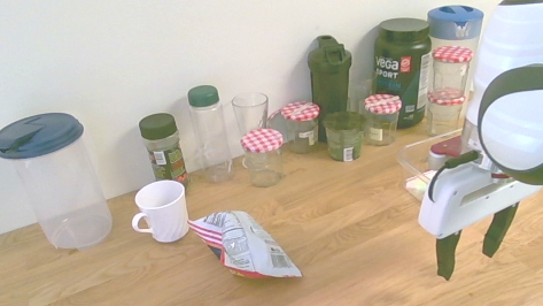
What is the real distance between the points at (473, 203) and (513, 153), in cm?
16.5
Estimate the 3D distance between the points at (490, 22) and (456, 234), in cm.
24.1
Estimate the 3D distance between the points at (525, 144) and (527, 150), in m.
0.005
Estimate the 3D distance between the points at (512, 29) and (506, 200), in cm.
21.8
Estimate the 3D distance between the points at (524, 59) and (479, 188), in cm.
15.0
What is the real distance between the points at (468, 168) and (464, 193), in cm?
2.9
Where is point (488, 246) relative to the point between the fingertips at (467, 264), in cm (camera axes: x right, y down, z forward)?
3.4, -2.3, 1.1
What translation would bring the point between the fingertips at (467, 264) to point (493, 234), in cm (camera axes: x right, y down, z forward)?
3.4, -4.2, -0.3
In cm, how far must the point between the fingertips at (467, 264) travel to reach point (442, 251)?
7.1
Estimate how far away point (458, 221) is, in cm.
53.4
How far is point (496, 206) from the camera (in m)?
0.562
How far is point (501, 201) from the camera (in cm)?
56.2
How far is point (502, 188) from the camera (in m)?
0.549
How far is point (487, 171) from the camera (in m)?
0.516
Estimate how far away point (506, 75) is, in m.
0.379
